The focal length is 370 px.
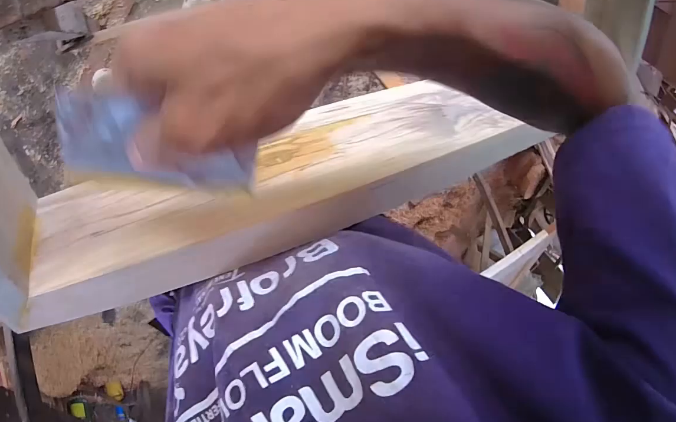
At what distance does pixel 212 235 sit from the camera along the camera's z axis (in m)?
0.264

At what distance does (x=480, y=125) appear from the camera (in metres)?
0.367

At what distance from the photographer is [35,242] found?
0.234m

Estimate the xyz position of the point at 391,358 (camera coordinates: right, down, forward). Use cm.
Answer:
(3.1, 7.7, 17.9)

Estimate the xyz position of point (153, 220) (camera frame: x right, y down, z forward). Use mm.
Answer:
(-143, 9, 260)

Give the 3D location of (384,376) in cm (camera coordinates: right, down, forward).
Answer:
(2.7, 8.5, 17.4)

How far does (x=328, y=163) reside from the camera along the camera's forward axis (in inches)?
12.37

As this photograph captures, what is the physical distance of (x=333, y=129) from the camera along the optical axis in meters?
0.354

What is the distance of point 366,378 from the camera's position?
178mm

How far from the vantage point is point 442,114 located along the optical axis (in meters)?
0.379

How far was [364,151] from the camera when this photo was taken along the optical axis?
0.328 metres

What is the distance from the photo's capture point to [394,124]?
1.193ft
